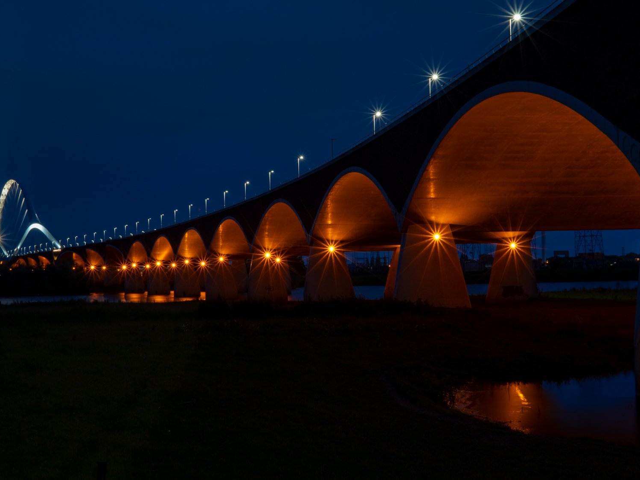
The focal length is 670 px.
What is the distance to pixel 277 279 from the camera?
241 ft

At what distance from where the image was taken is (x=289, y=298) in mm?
77062

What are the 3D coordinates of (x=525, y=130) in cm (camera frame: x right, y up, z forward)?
(801, 427, 2637)

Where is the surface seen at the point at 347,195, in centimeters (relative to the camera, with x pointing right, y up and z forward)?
(200, 326, 4887)

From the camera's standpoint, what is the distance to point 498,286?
51525mm

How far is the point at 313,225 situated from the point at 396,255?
18293 mm

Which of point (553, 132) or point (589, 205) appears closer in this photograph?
point (553, 132)

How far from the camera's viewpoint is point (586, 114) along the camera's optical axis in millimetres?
17654

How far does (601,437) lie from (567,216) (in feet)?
112

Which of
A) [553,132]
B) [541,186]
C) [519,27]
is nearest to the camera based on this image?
[519,27]

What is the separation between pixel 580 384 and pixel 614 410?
372cm

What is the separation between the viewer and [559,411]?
1515 centimetres

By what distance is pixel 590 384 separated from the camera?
18429 mm

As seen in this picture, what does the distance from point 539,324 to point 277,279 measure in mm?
46999

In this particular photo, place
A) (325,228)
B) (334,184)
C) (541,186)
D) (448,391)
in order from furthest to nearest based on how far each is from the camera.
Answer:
(325,228) > (334,184) > (541,186) > (448,391)

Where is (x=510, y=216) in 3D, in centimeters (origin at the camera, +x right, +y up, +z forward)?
(1204, 146, 4264)

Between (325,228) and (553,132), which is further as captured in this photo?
(325,228)

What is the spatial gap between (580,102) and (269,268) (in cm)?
5795

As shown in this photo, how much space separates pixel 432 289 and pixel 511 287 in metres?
16.7

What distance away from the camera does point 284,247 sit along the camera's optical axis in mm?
77612

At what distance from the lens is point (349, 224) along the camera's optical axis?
5598 cm

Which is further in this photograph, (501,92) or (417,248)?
(417,248)

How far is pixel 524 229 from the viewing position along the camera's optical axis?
161 feet
